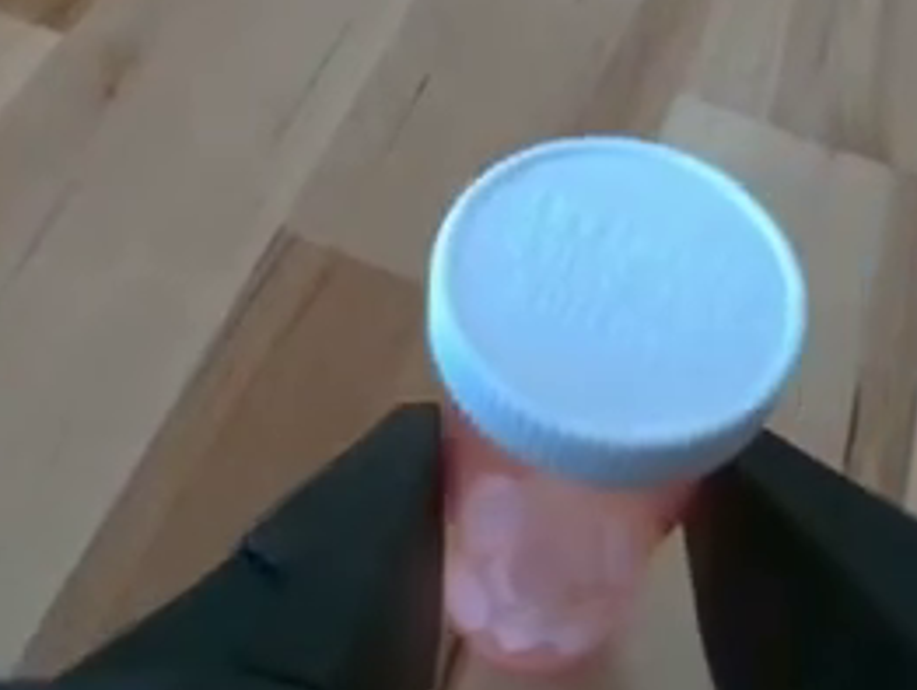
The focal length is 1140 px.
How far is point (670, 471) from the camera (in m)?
0.076
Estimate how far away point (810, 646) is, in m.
0.077
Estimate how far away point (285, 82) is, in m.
0.172
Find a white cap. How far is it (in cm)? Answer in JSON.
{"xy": [617, 288], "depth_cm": 7.9}
